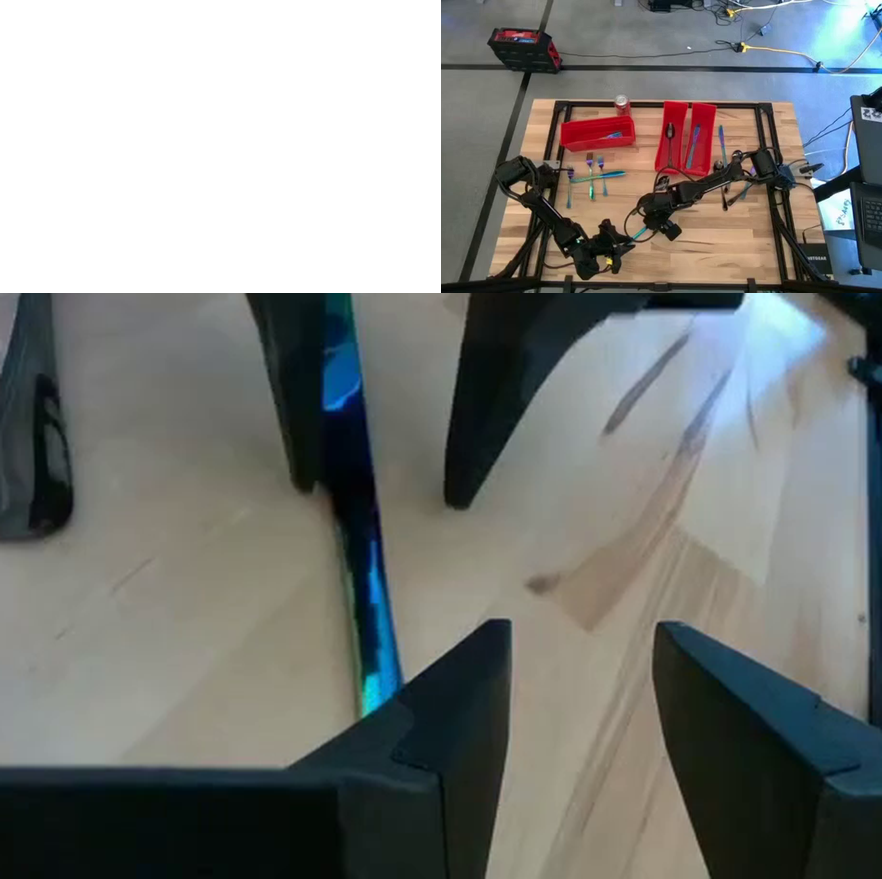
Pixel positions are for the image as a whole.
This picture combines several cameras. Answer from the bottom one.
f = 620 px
1. Up or down from the gripper's aim in the wrist cam: how far to the dark spoon at <15, 460>? [inches] No need to be exact. Positive means down.
-1
2. How far left/right must the TCP travel to sit in line with the dark spoon at <15, 460>? [inches] No need to be exact. Use signs: + is right.
-5
